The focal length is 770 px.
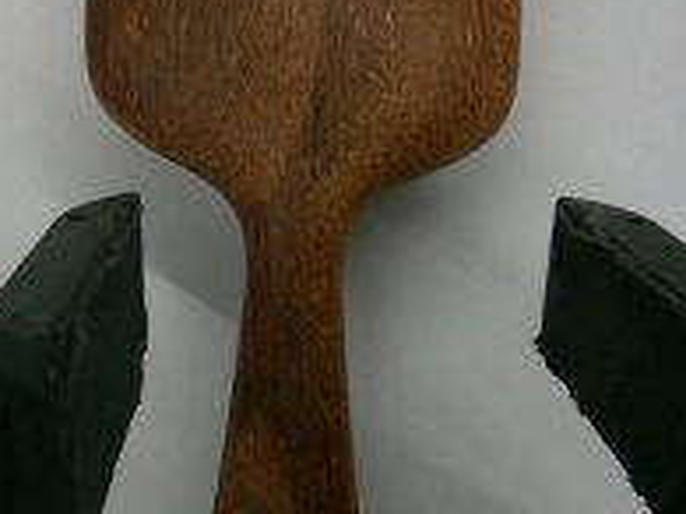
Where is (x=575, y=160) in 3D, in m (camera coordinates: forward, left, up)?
(0.170, -0.050, 0.021)

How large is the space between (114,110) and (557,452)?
105mm

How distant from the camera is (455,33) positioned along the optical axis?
0.442ft

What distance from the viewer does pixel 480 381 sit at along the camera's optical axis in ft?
0.506

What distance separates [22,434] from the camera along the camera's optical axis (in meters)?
0.065

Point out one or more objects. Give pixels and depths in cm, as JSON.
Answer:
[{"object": "handle", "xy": [293, 364], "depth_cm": 12.5}]

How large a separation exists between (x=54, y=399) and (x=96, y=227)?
0.092 ft

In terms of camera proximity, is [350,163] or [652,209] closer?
[350,163]

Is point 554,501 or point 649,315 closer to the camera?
point 649,315

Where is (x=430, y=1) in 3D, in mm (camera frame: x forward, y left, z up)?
(133, -15, 45)

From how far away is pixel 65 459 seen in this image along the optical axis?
67 mm

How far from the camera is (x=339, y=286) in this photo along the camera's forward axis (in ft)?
0.426

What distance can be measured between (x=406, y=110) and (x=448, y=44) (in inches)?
0.57

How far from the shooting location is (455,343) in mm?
156

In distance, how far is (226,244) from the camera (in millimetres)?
156

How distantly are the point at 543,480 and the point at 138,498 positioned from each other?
7.5 cm

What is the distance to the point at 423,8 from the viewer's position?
13.3cm

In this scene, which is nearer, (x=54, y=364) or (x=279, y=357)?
(x=54, y=364)
